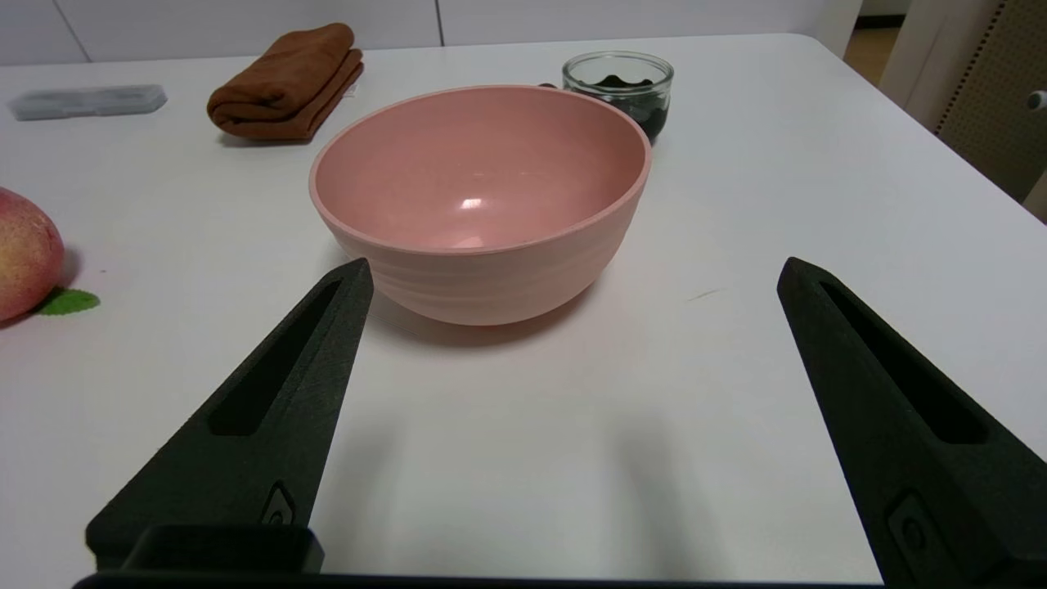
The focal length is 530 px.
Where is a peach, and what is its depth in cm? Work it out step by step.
Pixel: (30, 240)
Edge pixels: (31, 203), (31, 308)
Size in the image = 308 − 203 = 105 px
True size ≈ 5.6 cm
Depth = focal length × true size / size in the image = 530 × 5.6 / 105 = 28.3 cm
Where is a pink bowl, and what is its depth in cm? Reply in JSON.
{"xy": [478, 185], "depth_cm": 31.7}
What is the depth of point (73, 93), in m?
0.519
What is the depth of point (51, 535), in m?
0.197
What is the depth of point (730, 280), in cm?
28.5
